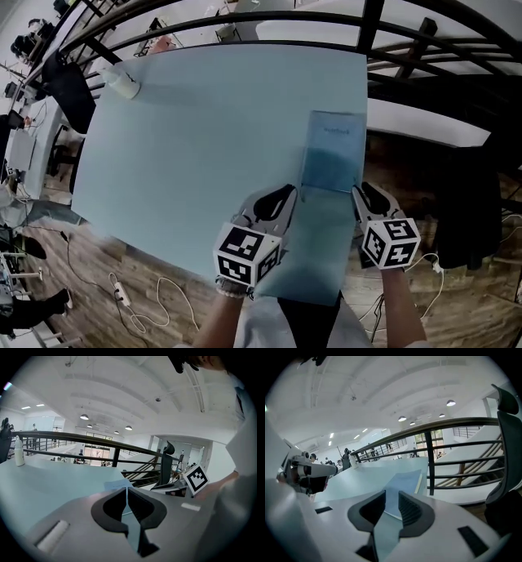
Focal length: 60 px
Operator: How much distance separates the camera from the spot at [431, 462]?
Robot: I'd estimate 58.6 cm.
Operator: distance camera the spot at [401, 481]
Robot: 27.6 cm.
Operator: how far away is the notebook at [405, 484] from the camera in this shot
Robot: Somewhere near 25.6 cm.
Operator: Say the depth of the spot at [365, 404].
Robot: It's 271.5 cm away.
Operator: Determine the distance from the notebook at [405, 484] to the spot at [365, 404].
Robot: My estimate is 436.1 cm.
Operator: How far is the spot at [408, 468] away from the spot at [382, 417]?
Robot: Straight line: 484.5 cm.
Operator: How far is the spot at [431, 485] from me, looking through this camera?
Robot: It's roughly 68.7 cm from the lens.
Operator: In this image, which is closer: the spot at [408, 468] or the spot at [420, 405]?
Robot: The spot at [408, 468] is in front.
